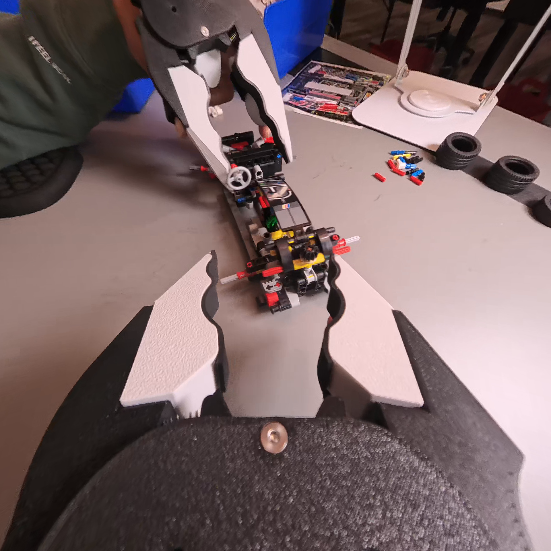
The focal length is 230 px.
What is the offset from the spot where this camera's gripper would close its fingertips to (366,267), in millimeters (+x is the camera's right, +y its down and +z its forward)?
(88, 7, 71)

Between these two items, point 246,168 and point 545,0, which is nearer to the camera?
point 246,168

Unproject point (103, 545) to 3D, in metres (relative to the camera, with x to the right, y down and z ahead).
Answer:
(-0.027, 0.043, 0.037)

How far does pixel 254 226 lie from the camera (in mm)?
216

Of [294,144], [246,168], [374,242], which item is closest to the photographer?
[246,168]

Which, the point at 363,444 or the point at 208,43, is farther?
the point at 208,43

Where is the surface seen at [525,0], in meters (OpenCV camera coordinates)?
(1.063, -1.171, 0.985)

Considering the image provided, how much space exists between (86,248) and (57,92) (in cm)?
16.4

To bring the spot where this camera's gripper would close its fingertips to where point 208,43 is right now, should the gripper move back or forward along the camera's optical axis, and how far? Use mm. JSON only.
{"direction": "forward", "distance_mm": 35}

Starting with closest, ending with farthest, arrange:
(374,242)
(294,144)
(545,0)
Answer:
(374,242), (294,144), (545,0)

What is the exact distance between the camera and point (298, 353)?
0.184m

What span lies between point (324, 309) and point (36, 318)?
248 millimetres

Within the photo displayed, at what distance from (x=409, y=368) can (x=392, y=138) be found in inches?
14.46

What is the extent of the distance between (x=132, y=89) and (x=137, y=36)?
0.176 meters

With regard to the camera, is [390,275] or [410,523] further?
[390,275]

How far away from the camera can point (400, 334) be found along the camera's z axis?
79 mm

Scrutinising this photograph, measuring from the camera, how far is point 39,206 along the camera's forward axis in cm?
26.1

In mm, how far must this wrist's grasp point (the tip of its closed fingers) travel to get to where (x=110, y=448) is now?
120

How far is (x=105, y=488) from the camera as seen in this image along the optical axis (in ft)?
0.139

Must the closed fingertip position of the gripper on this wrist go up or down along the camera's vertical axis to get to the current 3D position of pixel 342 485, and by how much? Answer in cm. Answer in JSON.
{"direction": "down", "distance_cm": 5.4}

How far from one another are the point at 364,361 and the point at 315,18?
0.622 meters

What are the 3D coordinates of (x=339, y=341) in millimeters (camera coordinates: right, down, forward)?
(21, 22, 76)

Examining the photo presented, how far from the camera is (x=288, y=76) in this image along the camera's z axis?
1.424 ft

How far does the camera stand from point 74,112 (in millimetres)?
258

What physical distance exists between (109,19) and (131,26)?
3.0 cm

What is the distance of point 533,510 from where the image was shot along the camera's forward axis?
0.137 meters

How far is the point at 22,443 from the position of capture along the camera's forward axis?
0.506 feet
